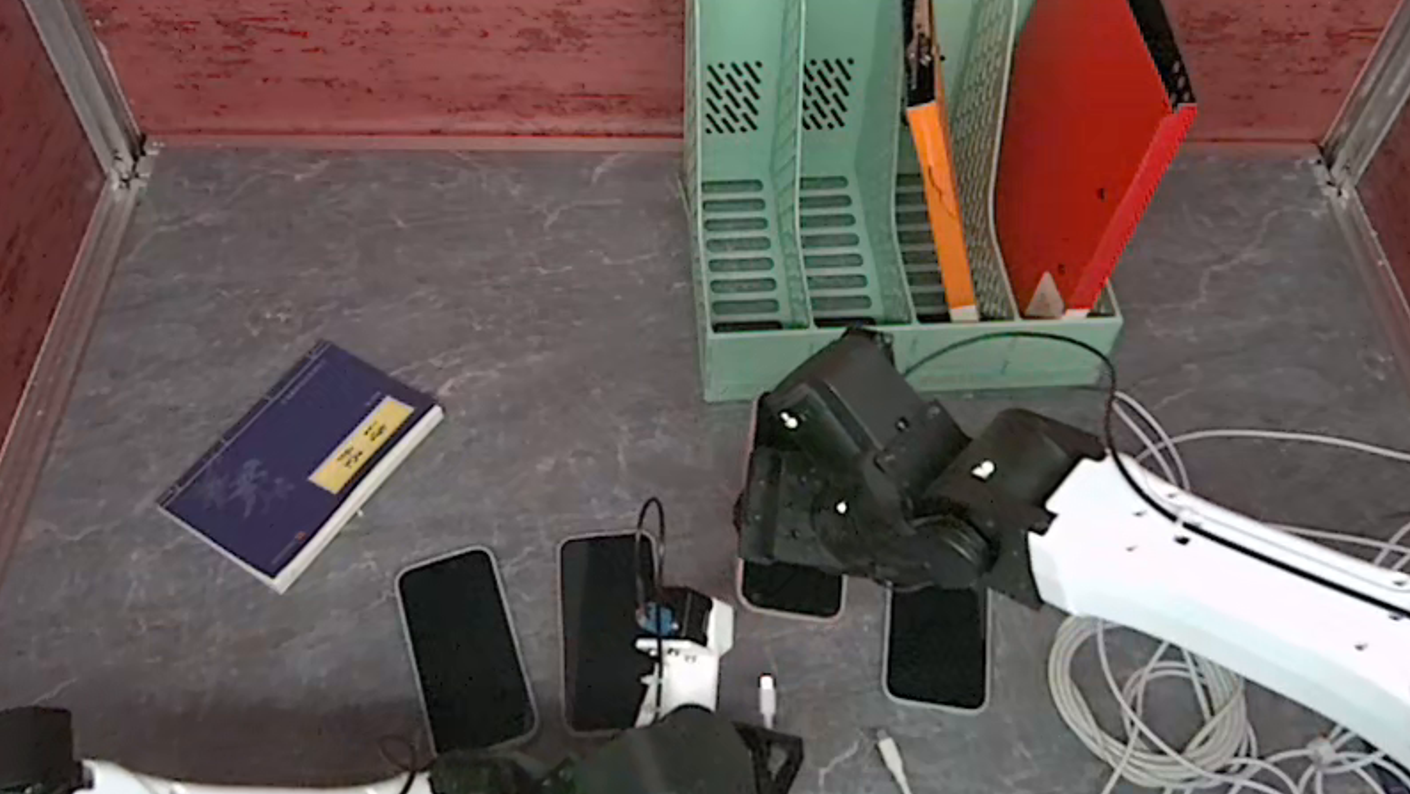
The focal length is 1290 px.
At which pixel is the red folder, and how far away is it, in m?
(1078, 109), 0.999 m
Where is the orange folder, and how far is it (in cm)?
(918, 20), 90.1 cm
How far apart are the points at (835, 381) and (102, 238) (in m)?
0.860
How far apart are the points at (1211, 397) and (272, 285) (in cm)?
80.6
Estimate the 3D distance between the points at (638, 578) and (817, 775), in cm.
18.7
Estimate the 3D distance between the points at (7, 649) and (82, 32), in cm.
52.9
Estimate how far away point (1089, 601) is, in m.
0.572
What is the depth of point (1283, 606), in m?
0.500
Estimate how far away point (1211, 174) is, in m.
1.220
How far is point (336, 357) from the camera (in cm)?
107.8
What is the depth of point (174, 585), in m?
0.950
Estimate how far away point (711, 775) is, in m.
0.613
